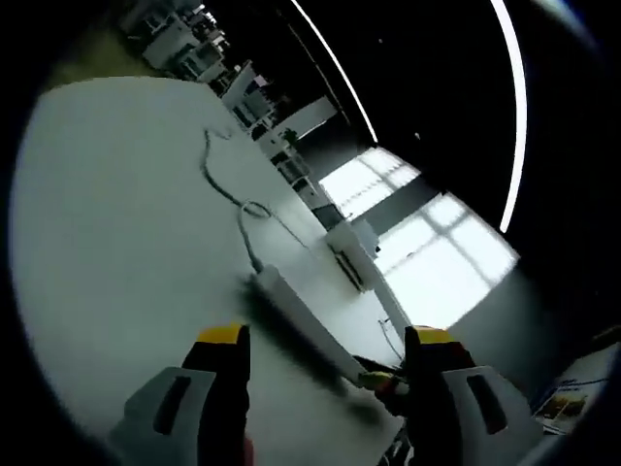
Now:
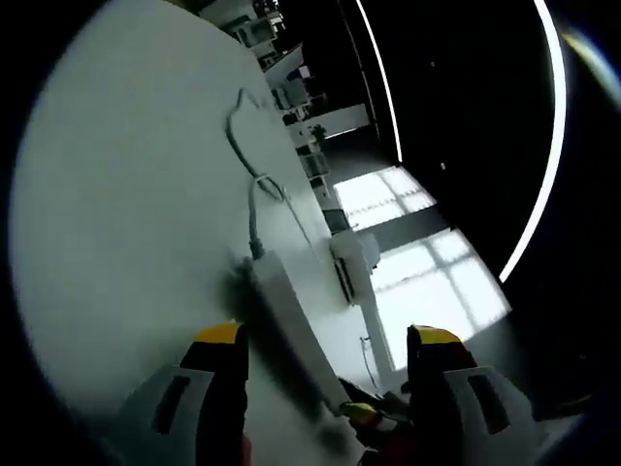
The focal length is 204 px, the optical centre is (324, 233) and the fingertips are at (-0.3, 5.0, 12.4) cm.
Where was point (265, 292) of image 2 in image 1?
[273, 298]
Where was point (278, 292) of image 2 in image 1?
[284, 297]
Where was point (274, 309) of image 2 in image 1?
[284, 310]
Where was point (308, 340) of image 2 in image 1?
[320, 332]
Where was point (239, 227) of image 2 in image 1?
[236, 250]
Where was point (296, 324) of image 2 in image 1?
[306, 320]
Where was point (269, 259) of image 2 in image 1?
[269, 272]
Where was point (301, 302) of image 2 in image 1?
[307, 299]
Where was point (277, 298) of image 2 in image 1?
[284, 302]
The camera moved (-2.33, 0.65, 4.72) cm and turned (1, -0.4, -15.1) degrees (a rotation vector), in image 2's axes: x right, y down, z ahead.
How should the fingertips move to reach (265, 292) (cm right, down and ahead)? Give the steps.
Same point in image 1: (273, 298)
Lens distortion: small
With the camera's turn undone = (273, 298) rotated by (-1, 0.4, 15.1) degrees = (259, 286)
Disparity in x = 259 - 265 = -6 px, too small to triangulate
Depth by eye ≈ 15.6 cm
Right of the camera ≈ -4.8 cm
Down from the camera ≈ 4.8 cm
Offset = (right, down, depth) - fingertips = (-4.8, 4.8, 15.6) - (-0.3, 5.0, 12.4) = (-4.5, -0.2, 3.2) cm
Between the fingers? no
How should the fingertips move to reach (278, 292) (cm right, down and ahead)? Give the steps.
Same point in image 1: (284, 297)
Lens distortion: too large to triangulate
Depth by eye ≈ 15.8 cm
Right of the camera ≈ -3.7 cm
Down from the camera ≈ 4.8 cm
Offset = (right, down, depth) - fingertips = (-3.7, 4.8, 15.8) - (-0.3, 5.0, 12.4) = (-3.4, -0.2, 3.4) cm
Between the fingers? no
